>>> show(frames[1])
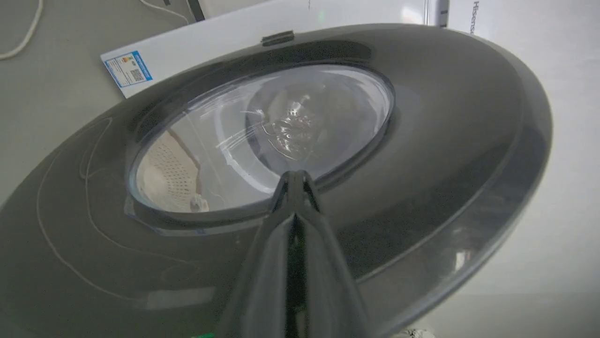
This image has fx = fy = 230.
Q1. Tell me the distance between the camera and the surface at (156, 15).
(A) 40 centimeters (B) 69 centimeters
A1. (B)

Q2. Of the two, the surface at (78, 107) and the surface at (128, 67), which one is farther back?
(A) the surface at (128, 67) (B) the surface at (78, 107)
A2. (A)

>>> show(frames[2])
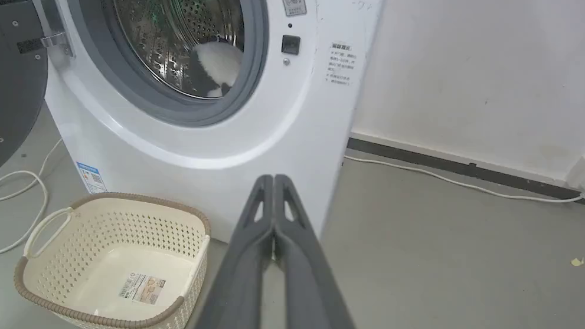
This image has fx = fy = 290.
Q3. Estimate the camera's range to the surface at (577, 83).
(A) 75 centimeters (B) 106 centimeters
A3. (A)

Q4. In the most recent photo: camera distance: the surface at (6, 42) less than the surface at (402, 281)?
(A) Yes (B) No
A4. (A)

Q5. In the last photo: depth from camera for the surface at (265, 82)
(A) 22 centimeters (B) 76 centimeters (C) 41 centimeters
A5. (C)

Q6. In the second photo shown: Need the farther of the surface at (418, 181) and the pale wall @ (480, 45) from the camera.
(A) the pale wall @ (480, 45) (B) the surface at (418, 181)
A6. (B)

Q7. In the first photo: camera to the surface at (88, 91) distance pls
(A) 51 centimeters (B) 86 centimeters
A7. (A)

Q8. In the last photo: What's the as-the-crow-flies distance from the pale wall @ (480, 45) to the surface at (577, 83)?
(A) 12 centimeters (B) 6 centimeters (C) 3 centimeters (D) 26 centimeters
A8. (D)

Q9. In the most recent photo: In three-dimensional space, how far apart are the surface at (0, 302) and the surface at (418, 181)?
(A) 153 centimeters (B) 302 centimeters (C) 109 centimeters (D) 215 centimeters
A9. (C)

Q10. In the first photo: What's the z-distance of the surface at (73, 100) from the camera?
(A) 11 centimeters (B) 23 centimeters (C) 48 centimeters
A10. (C)

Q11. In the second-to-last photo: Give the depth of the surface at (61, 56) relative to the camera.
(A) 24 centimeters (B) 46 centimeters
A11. (B)

